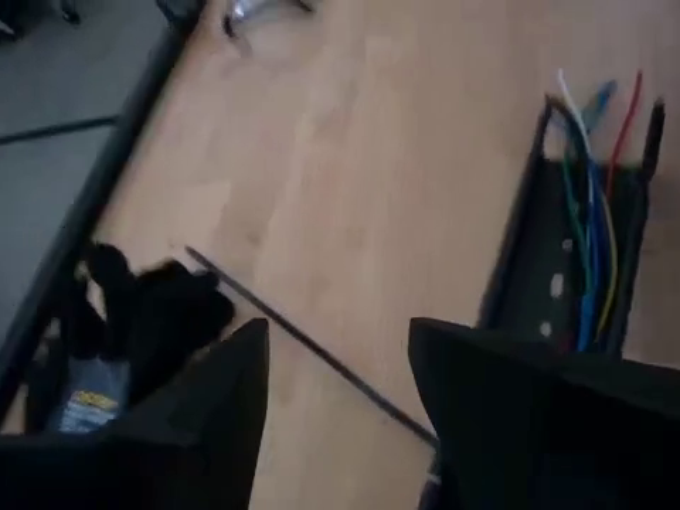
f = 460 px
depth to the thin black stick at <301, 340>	26.7 cm
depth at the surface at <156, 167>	39.7 cm
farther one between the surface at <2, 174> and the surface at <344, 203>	The surface at <2, 174>
